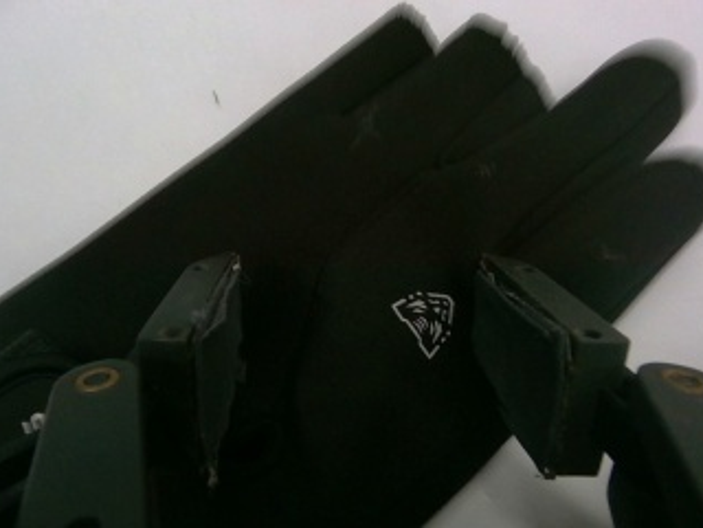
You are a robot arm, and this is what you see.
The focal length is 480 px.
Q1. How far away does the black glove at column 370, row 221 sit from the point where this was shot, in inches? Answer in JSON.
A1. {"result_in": 4.4}

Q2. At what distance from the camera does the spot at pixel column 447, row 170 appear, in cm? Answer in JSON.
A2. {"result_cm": 11.9}

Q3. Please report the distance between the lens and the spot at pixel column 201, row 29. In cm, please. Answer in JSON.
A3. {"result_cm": 15.4}

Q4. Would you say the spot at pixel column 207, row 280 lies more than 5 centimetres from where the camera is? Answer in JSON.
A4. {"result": true}

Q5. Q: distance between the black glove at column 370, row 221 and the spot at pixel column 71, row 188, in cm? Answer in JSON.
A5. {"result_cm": 8.7}

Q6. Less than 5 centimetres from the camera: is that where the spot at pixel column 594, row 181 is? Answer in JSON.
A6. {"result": false}

